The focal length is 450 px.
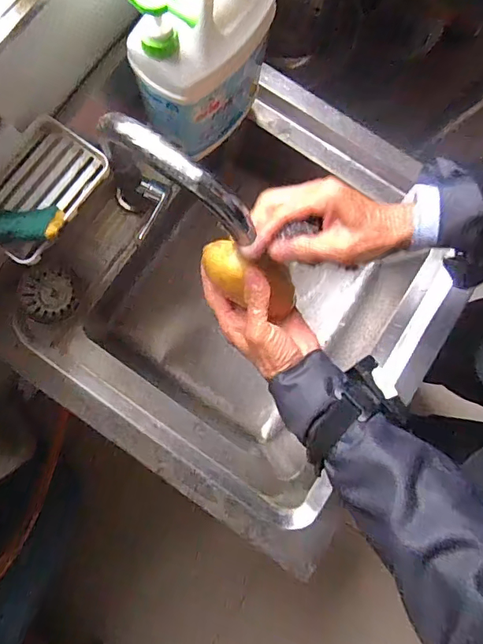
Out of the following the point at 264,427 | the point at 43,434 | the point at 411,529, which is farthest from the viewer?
the point at 43,434

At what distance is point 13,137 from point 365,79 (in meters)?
0.749

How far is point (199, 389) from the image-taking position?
0.711m

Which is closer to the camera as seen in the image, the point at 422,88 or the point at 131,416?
the point at 131,416

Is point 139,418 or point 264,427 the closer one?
point 139,418

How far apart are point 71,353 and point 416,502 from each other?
37.9 centimetres

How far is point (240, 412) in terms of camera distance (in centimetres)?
72.5

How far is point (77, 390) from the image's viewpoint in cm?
52.9

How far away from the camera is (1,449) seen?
61.3 centimetres

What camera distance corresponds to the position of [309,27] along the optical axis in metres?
0.746

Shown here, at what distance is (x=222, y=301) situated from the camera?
47.6cm

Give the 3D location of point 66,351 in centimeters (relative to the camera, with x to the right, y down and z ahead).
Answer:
(-21.2, 3.0, 53.4)

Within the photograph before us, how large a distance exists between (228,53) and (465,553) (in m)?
0.427

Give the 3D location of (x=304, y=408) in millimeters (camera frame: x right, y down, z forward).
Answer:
(53, 70, 430)

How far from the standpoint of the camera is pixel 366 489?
0.404 meters

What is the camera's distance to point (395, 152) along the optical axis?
1.876 feet

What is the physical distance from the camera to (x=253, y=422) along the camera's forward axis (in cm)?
72.5

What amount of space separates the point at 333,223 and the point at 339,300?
14.20 inches

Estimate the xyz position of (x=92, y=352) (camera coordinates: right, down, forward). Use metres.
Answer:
(-0.182, 0.030, 0.542)

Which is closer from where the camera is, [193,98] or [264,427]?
[193,98]

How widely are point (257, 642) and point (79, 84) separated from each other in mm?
1665

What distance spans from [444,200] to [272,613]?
1581 mm

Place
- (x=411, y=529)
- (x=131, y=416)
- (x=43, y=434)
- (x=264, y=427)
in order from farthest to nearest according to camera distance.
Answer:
(x=43, y=434), (x=264, y=427), (x=131, y=416), (x=411, y=529)
